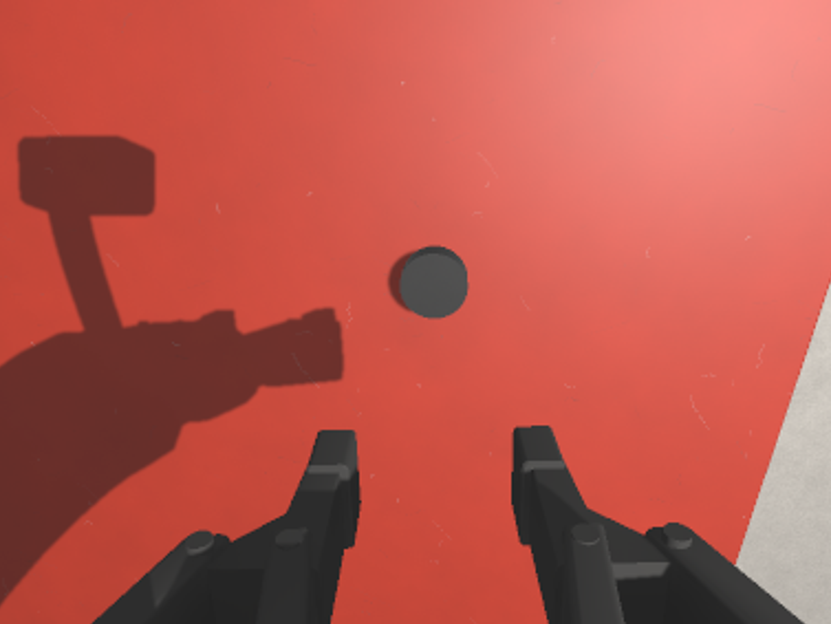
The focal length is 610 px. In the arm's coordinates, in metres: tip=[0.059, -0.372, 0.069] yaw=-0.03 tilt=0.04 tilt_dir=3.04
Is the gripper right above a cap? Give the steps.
Cap: at (433, 283)
Going straight down, the gripper lands at: (445, 277)
Gap right in the picture ≈ -0.006 m
Gap up in the picture ≈ -0.003 m
Picture right, in the arm's axes = (cos(yaw), sin(yaw)) = (cos(-0.03), sin(-0.03)) = (1.000, -0.030)
Picture up, in the arm's axes = (-sin(yaw), cos(yaw)) = (0.030, 1.000)
Move = gap right × picture right + gap up × picture up = -0.006 × (1.000, -0.030) + (-0.003) × (0.030, 1.000) = (-0.006, -0.003) m
Target = tip + move = (0.059, -0.372) + (-0.006, -0.003) = (0.053, -0.375) m
Length of the move = √((-0.006)² + (-0.003)²) = 0.007 m
Lined up (within 0.02 m)? 0.007 < 0.02, so yes
